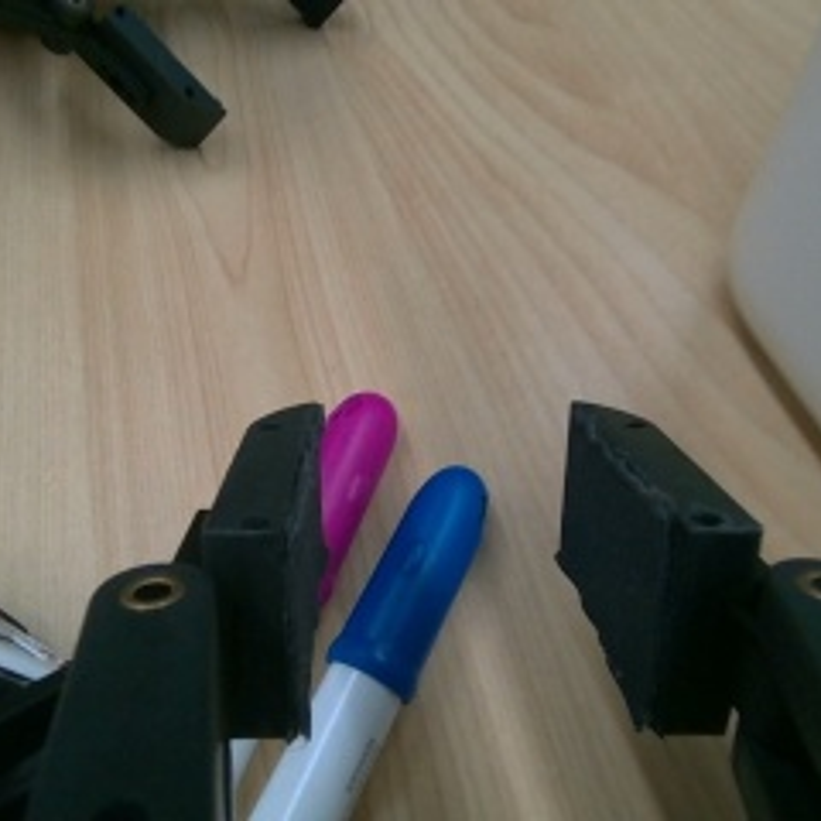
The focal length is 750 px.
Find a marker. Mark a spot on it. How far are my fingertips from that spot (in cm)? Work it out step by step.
Where the fingertips would meet: pixel (440, 454), depth ≈ 11.2 cm
Marker: pixel (381, 648), depth ≈ 13.0 cm
Forward = object depth - fingertip depth = 13.0 - 11.2 = 1.8 cm
Right of the fingertips ≈ -0.9 cm
Down from the fingertips ≈ 3.5 cm
Straight-line distance = sqrt(forward^2 + right^2 + down^2) = sqrt(1.8^2 + (-0.9)^2 + 3.5^2) = 4.0 cm
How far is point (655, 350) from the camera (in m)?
0.19
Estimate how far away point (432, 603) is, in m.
0.14
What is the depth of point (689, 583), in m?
0.07
